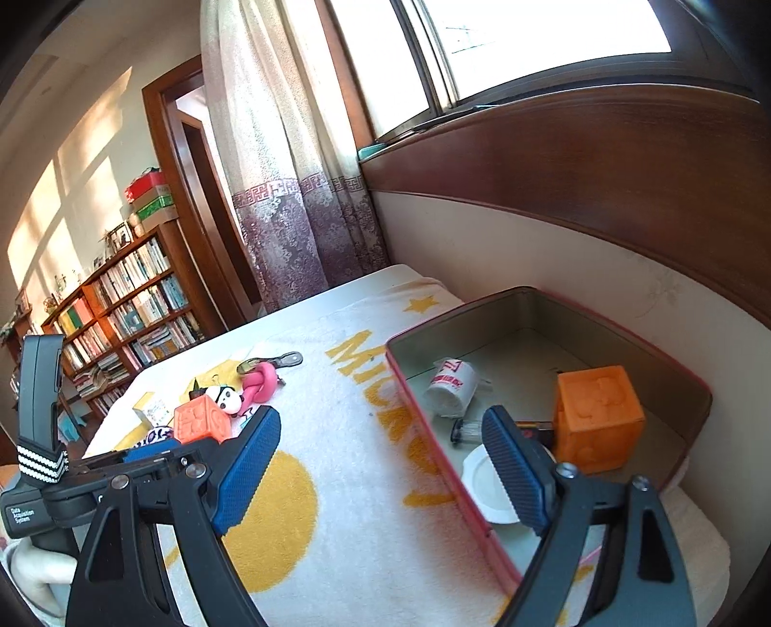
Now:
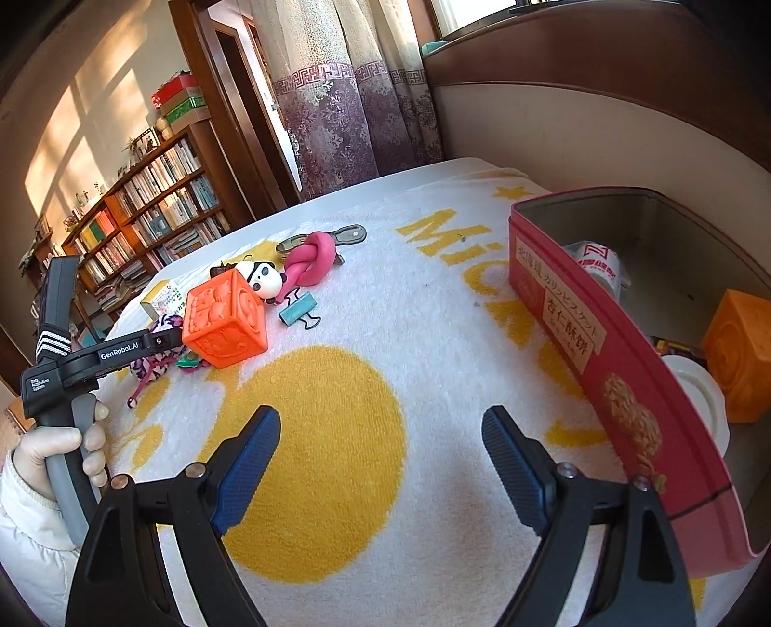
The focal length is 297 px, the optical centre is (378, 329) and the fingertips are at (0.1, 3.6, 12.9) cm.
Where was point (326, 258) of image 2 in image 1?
[270, 384]
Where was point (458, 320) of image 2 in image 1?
[356, 426]
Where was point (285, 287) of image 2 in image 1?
[244, 405]
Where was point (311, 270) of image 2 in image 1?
[261, 392]
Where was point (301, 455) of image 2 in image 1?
[257, 517]
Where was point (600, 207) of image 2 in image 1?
[473, 318]
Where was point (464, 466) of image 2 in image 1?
[352, 519]
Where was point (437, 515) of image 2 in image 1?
[334, 548]
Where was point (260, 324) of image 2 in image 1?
[227, 432]
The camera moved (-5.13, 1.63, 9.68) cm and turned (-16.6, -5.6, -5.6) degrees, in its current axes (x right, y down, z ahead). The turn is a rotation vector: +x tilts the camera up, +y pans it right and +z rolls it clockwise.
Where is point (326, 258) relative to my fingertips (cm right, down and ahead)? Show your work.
Match in image 1: (270, 384)
Lens distortion: too large to triangulate
Depth by eye ≈ 25.3 cm
Right of the camera ≈ -4.6 cm
Down from the camera ≈ -6.2 cm
Offset = (right, down, depth) − fingertips = (-4.6, -6.2, 25.3) − (0.1, 3.6, 12.9) = (-4.7, -9.8, 12.4) cm
Would closing now pinch that exact spot? no
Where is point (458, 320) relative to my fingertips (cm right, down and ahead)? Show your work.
Match in image 1: (356, 426)
Lens distortion: small
Corrected for the turn = (356, 426) rotated by (16.6, 5.6, 5.6) degrees = (381, 336)
Disparity in x = 381 − 458 = -77 px
Pixels from centre = 381 − 378 = 3 px
Depth = (focal length × move right − pixels from centre × move ahead) / disparity = (297 × (-5.13) − 3 × 9.68) / (-77) = (-1523.61 − 29.04) / (-77) = -1552.65 / (-77) = 20.2 cm
Right of the camera = (x − centre x) × depth / focal length = (458 − 378) × 20.2 / 297 = 5.4 cm
Down from the camera = (y − centre y) × depth / focal length = (320 − 329) × 20.2 / 297 = -0.6 cm
Offset = (right, down, depth) − fingertips = (5.4, -0.6, 20.2) − (0.1, 3.6, 12.9) = (5.3, -4.2, 7.3) cm
Would closing now pinch that exact spot? no
